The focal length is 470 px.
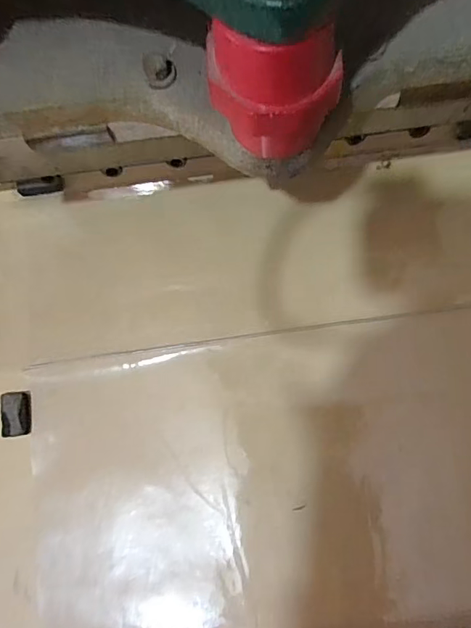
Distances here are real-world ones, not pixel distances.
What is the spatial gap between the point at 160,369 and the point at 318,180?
13.7 centimetres

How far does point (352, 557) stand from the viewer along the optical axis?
22.2cm

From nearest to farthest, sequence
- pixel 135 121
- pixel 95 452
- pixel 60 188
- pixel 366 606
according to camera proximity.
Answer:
1. pixel 135 121
2. pixel 366 606
3. pixel 95 452
4. pixel 60 188

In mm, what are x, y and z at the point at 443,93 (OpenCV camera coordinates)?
(79, -83, 176)

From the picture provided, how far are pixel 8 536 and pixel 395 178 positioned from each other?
280 mm

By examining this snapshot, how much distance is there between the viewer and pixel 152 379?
254 mm

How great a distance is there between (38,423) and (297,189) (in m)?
0.188

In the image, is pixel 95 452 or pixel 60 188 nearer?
pixel 95 452

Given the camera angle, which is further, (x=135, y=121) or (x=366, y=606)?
(x=366, y=606)

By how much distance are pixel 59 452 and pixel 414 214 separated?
23.1 centimetres

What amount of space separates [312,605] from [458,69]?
239 mm

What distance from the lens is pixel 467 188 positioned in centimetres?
26.2

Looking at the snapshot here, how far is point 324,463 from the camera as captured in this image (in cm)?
23.3

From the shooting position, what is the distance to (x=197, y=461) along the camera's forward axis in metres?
0.244

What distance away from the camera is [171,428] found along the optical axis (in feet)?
0.815

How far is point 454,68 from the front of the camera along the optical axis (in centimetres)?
16.8

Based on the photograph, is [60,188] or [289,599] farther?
[60,188]

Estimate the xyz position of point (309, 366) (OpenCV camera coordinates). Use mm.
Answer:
(40, 29, 243)

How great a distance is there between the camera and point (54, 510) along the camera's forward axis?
9.50 inches

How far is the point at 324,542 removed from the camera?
225mm

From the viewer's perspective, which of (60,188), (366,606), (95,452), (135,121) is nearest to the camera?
(135,121)

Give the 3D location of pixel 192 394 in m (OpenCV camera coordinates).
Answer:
(-0.021, 0.044, 0.249)

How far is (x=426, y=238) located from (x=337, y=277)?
5.5cm
